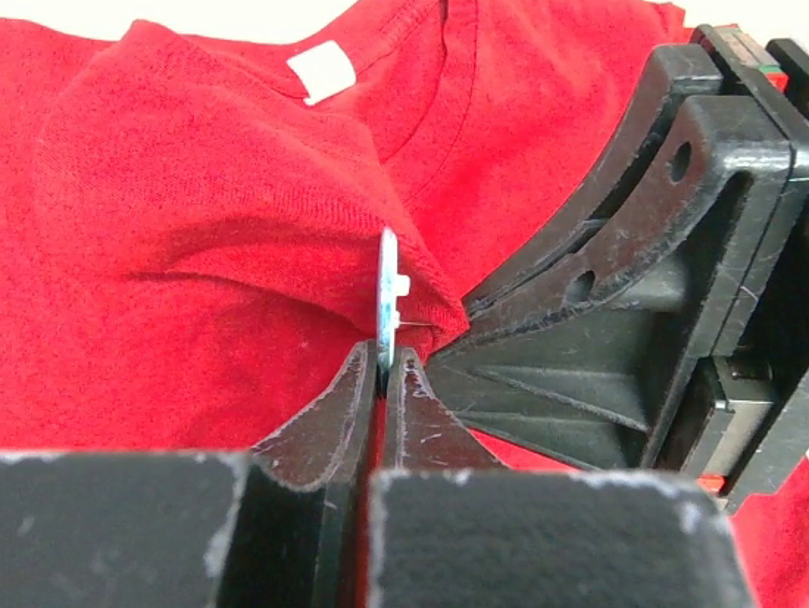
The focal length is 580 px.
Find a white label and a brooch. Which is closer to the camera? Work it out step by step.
White label: pixel (324, 71), depth ≈ 25.7 cm
Brooch: pixel (389, 284), depth ≈ 13.1 cm
Depths: 13.1 < 25.7
Closer to the camera: brooch
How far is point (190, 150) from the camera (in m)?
0.171
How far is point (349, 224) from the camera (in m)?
0.164
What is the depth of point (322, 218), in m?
0.165
